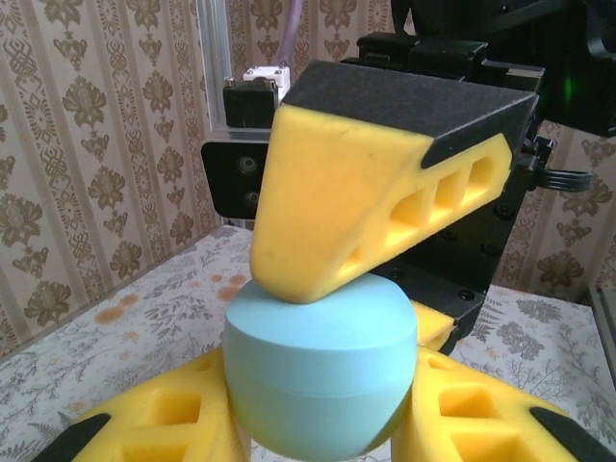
- pixel (62, 201) depth from viewpoint: 55.4 cm.
- true distance pixel (203, 169) to pixel (418, 76): 78.0 cm.
- foreground pick, pixel (329, 89) vs pixel (530, 252): Pixel (329, 89).
- depth difference (pixel (203, 169) farther than pixel (44, 44)): 31.9 cm.
